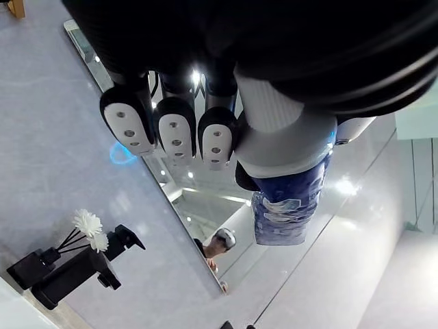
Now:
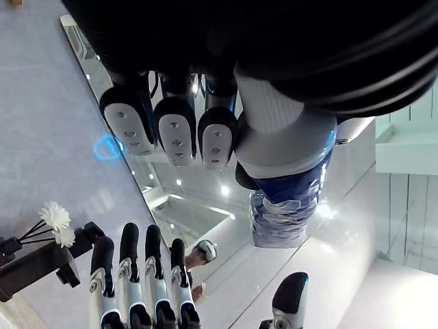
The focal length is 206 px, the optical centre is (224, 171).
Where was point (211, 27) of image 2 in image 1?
on the gripper
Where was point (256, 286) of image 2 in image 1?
[284, 269]
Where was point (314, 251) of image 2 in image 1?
[339, 230]
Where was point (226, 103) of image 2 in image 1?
on the gripper
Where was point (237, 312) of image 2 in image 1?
[269, 297]
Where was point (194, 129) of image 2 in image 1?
on the gripper
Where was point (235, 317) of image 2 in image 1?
[267, 301]
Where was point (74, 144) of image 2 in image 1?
[94, 152]
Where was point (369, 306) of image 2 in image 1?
[401, 279]
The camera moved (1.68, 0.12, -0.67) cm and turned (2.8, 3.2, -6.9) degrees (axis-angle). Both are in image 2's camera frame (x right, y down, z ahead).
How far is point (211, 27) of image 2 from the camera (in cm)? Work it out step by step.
Match in image 1: it moves with the camera, so can't triangulate
Depth ~ 4.7 cm
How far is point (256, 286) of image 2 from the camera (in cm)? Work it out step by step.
Match in image 1: (284, 269)
Lens distortion: small
Corrected for the turn = (284, 269) rotated by (-2.8, -3.2, 6.9) degrees = (260, 286)
Parallax in x = 260 - 256 = 4 px, too small to triangulate
Depth ~ 78.5 cm
